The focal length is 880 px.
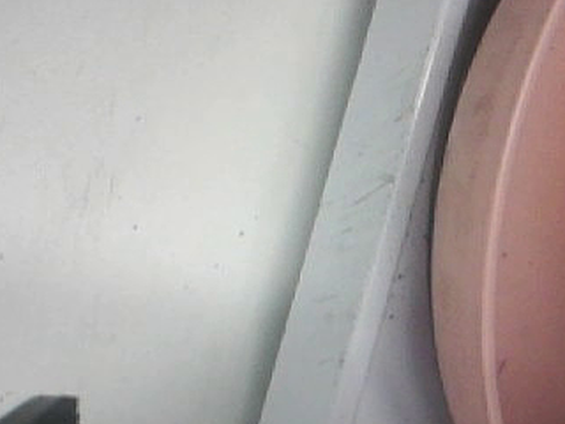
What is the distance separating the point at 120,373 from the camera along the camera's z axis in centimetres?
24.1

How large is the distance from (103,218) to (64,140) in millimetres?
22

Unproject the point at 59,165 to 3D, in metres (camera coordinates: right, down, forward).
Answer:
(-0.054, -0.011, 0.224)

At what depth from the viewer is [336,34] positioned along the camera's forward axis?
0.26 metres

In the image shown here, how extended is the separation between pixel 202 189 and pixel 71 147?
0.04m

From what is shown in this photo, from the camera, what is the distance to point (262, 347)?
263 mm

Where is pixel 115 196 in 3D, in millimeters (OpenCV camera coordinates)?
(-42, -4, 232)

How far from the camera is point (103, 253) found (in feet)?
0.77

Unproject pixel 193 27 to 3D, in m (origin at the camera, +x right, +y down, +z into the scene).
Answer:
(-0.023, -0.048, 0.236)

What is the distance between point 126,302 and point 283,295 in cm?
4.8

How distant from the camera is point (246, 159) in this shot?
250 millimetres

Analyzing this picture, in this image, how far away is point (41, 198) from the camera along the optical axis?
22.3cm

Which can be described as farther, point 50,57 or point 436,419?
point 436,419

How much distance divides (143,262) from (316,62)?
2.96 inches

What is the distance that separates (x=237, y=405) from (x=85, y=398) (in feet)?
0.15

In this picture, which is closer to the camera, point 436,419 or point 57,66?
point 57,66

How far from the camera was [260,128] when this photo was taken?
0.25m

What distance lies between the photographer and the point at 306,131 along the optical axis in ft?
0.85

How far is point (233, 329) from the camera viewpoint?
0.841ft
